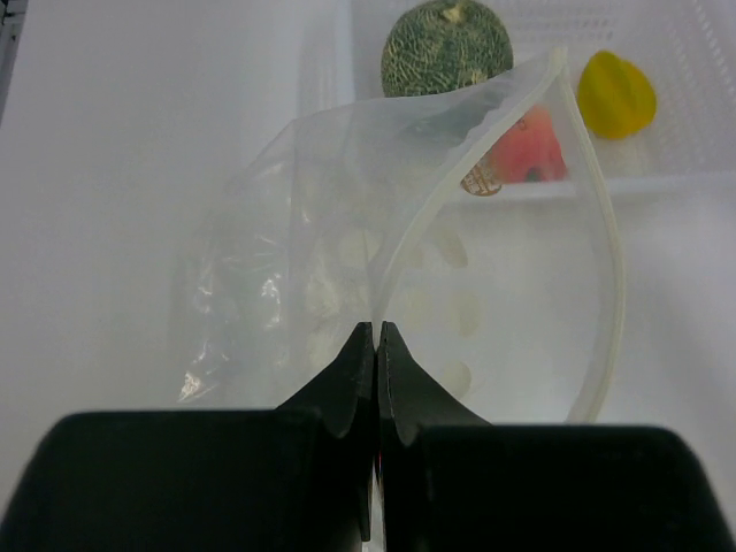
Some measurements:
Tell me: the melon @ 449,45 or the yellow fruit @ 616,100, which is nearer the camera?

The melon

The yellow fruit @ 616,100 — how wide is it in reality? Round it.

8 centimetres

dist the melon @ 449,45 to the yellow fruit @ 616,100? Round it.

19 centimetres

